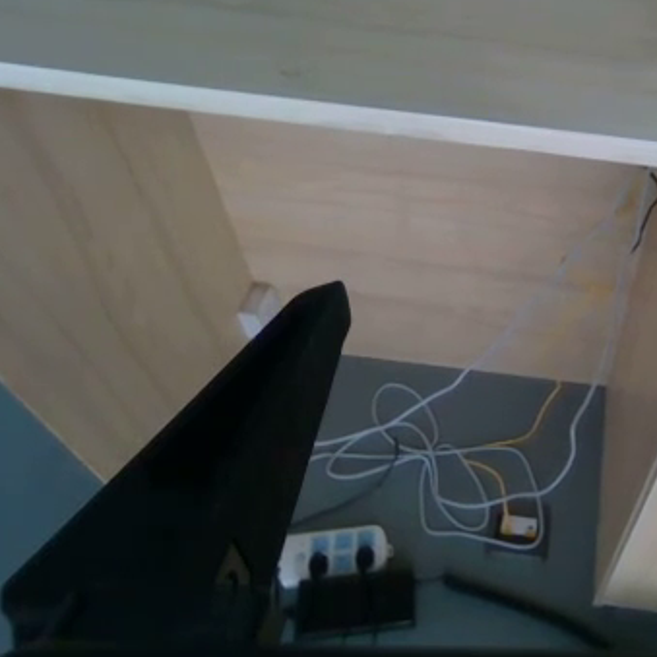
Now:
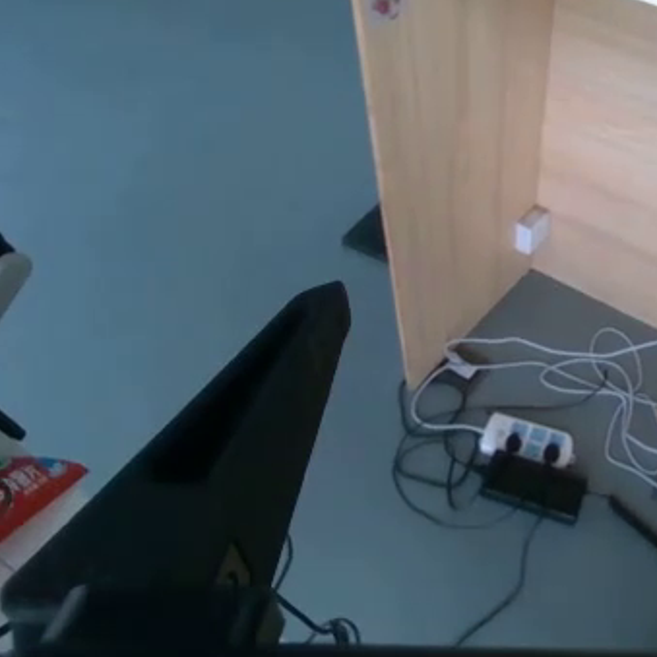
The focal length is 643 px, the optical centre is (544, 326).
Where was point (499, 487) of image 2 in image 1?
[315, 625]
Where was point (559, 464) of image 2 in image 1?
[376, 565]
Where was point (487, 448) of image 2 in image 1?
[289, 583]
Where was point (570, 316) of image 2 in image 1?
[341, 387]
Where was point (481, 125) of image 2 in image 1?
[124, 236]
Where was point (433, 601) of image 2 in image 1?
out of view
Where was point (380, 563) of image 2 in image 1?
out of view
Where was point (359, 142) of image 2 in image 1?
hidden
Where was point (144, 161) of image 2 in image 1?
out of view
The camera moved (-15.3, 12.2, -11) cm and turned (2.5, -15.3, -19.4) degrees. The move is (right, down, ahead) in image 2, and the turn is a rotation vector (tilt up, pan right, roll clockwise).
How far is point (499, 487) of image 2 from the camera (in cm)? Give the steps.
In image 1: (315, 625)
Lens distortion: small
With the camera's turn undone = (315, 625) rotated by (-2.5, 15.3, 19.4) degrees = (406, 575)
Parallax in x = 406 − 499 = -93 px
Pixels from centre = 406 − 544 = -138 px
Depth = (focal length × move right − pixels from centre × move ahead) ÷ parallax = (643 × (-15.3) − (-138) × (-11)) ÷ (-93) = (-9837.9 − 1518) ÷ (-93) = -11355.9 ÷ (-93) = 122.1 cm
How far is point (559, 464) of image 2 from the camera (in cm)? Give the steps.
In image 1: (376, 565)
Lens distortion: small
With the camera's turn undone = (376, 565) rotated by (-2.5, 15.3, 19.4) degrees = (476, 545)
Parallax in x = 476 − 559 = -83 px
Pixels from centre = 476 − 544 = -68 px
Depth = (focal length × move right − pixels from centre × move ahead) ÷ parallax = (643 × (-15.3) − (-68) × (-11)) ÷ (-83) = (-9837.9 − 748) ÷ (-83) = -10585.9 ÷ (-83) = 127.5 cm
